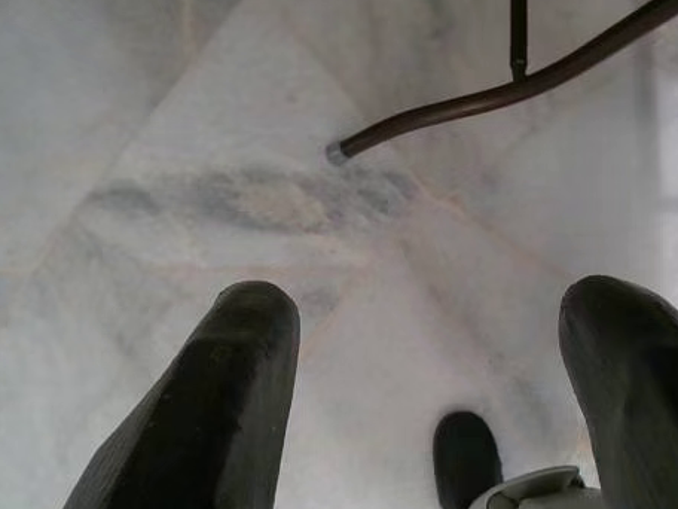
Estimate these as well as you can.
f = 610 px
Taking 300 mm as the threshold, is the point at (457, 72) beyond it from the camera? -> yep
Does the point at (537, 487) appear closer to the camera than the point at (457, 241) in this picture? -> yep
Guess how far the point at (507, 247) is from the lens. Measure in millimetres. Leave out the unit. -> 674
